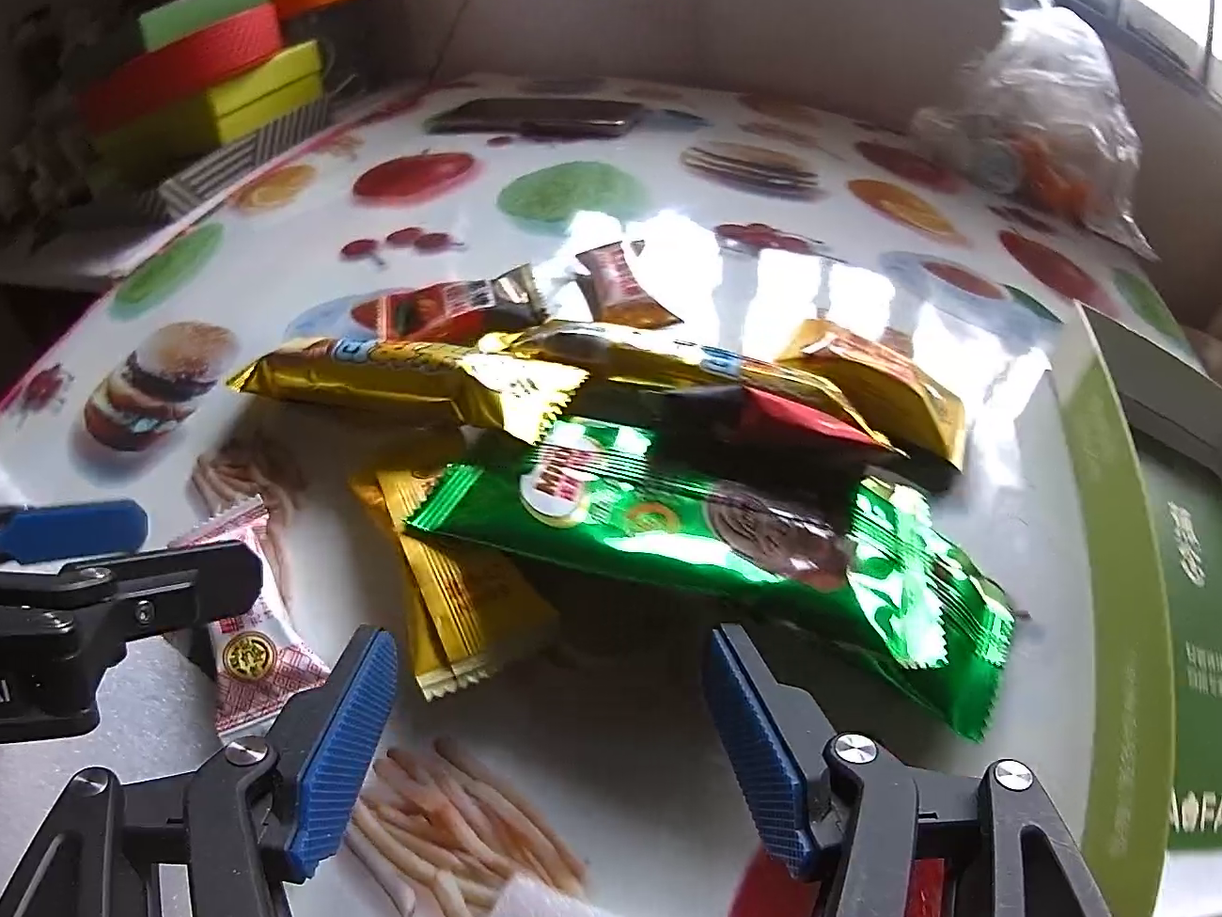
* **the yellow snack near [408, 380] - width:** 25 millimetres
* **more distant: the yellow snack near [408, 380] or the red snack packet near [267, 664]:** the yellow snack
